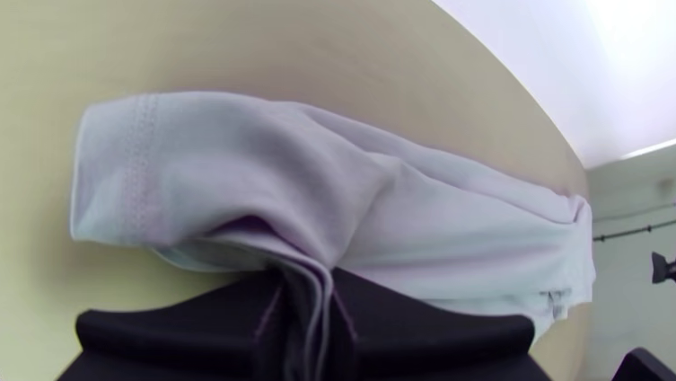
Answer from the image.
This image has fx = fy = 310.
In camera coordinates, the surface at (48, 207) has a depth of 71 mm.
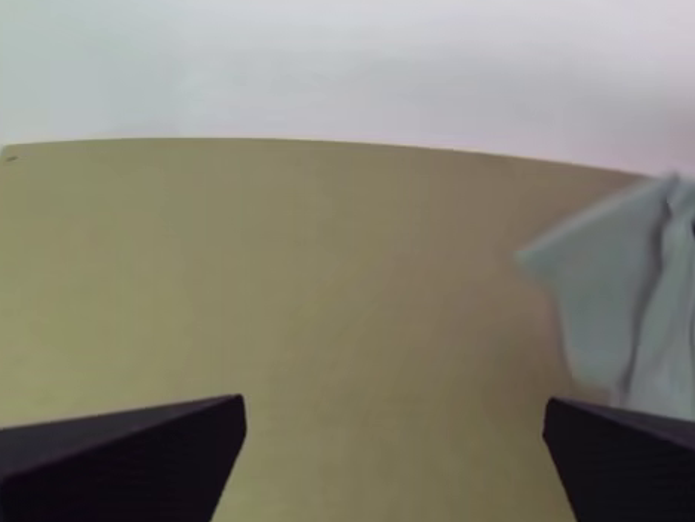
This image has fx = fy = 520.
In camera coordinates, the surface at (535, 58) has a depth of 533 mm.
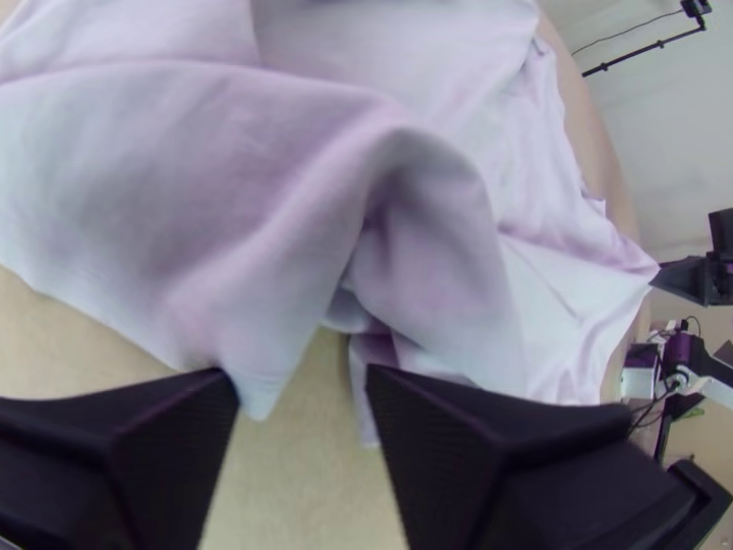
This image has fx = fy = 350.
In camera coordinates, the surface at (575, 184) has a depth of 277 mm.
